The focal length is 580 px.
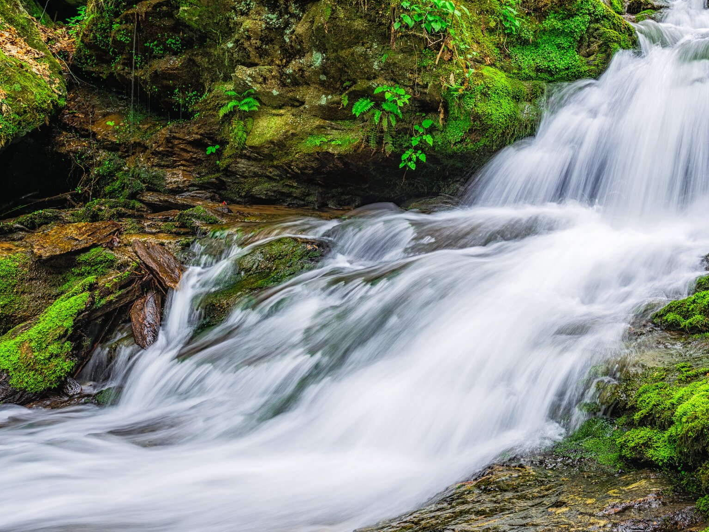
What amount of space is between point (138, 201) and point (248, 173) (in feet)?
4.72

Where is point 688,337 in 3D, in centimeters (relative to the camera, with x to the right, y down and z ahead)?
(207, 44, 357)

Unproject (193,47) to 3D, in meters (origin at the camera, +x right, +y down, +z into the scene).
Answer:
(-2.19, -2.99, 7.88)

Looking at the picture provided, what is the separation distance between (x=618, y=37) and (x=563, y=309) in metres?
5.16

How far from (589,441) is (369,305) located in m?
2.55

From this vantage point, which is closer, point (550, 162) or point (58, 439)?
point (58, 439)

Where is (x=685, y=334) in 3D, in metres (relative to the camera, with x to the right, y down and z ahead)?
(2.09, 0.43, 3.63)

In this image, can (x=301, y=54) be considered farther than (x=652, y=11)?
No

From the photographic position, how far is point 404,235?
21.7 ft

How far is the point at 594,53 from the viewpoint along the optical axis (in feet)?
25.1

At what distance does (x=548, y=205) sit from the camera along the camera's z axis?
697cm

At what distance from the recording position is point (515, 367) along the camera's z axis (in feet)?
12.8

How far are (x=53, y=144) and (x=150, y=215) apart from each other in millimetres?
1855

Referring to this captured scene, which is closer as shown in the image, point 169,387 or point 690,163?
point 169,387

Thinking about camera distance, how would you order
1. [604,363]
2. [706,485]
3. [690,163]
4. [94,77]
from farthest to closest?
1. [94,77]
2. [690,163]
3. [604,363]
4. [706,485]

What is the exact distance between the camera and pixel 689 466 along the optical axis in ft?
8.31

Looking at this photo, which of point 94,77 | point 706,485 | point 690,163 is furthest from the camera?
point 94,77

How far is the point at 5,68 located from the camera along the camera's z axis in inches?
265

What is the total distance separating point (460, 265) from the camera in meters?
5.63

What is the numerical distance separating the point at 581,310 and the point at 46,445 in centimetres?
403

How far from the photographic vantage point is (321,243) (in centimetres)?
657

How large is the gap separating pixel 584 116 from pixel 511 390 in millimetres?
4846

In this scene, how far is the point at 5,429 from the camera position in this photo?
451cm
